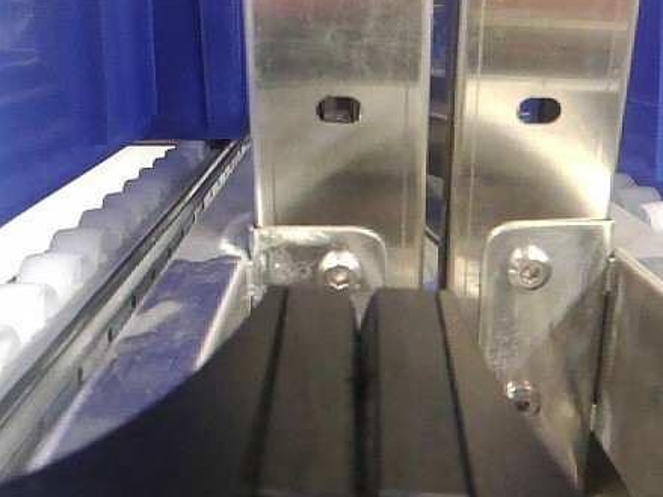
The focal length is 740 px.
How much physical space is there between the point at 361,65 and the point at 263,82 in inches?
1.06

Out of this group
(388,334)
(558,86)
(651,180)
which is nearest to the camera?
(388,334)

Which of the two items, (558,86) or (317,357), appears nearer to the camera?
(317,357)

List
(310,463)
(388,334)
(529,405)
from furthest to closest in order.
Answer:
1. (529,405)
2. (388,334)
3. (310,463)

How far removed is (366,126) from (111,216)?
0.790 feet

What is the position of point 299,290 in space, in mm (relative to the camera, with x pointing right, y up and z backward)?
(-5, -6, -108)

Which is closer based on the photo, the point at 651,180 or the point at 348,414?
the point at 348,414

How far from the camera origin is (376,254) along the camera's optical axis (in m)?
0.217

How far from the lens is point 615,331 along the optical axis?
230 mm

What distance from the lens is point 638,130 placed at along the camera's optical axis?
0.382m

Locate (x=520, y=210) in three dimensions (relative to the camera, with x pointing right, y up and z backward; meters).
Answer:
(0.056, 0.011, -0.219)

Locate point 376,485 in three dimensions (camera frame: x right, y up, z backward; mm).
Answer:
(4, -21, -70)

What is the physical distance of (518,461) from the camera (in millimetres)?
72

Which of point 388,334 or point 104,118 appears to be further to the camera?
point 104,118

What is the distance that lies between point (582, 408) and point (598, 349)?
21 millimetres

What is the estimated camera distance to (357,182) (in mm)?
211

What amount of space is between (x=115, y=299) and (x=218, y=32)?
0.253 m

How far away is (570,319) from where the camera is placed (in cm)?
23.3

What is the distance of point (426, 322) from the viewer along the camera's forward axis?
0.322 feet

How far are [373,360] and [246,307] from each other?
122 millimetres

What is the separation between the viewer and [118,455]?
0.067 meters

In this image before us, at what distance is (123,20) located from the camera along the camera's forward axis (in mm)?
433
